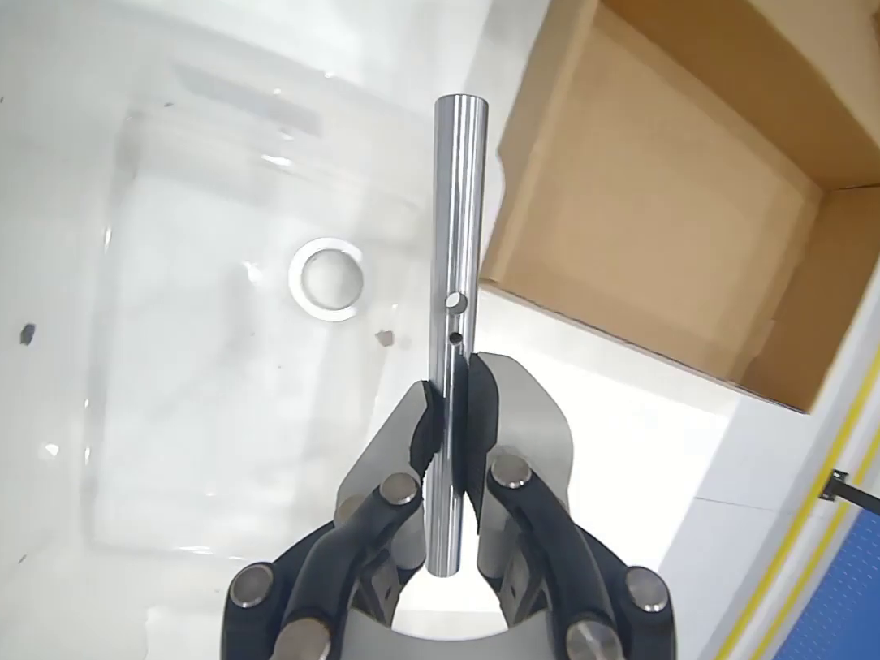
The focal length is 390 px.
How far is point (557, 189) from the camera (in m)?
0.273
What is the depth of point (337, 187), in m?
0.235
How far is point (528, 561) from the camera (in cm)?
7.4
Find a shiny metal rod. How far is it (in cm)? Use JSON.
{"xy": [459, 203], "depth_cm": 10.4}
